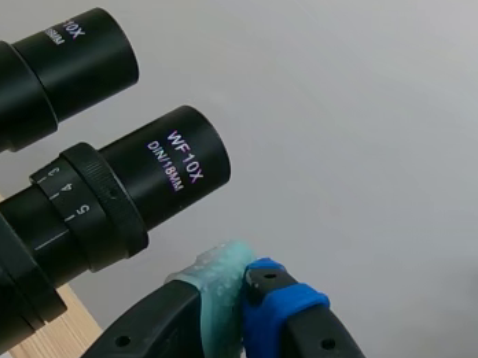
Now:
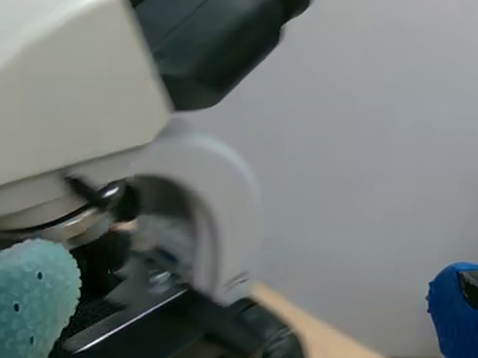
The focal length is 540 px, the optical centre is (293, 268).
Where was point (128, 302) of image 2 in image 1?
out of view
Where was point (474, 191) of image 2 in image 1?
[443, 279]
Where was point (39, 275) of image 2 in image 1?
moved
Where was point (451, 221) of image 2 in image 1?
[410, 301]
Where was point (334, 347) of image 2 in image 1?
out of view
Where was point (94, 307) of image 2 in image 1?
out of view
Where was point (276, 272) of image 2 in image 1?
hidden
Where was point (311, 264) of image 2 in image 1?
hidden
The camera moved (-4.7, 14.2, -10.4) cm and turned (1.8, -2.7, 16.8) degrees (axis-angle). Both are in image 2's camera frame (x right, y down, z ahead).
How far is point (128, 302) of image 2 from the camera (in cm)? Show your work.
Match in image 1: out of view, so can't triangulate
Estimated depth: about 27.7 cm
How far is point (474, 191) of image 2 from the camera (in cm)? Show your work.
Match in image 1: (443, 279)
Lens distortion: small
With the camera's turn undone = (443, 279) rotated by (-1.8, 2.7, -16.8) degrees = (470, 248)
Disparity in y = 248 - 191 = 57 px
Pixels from centre = 248 - 268 = -20 px
Depth = (focal length * move down - pixels from centre * move ahead) / disparity = (540 * 14.2 - (-20) * (-10.4)) / 57 = (7668 - 208) / 57 = 7460 / 57 = 130.9 cm
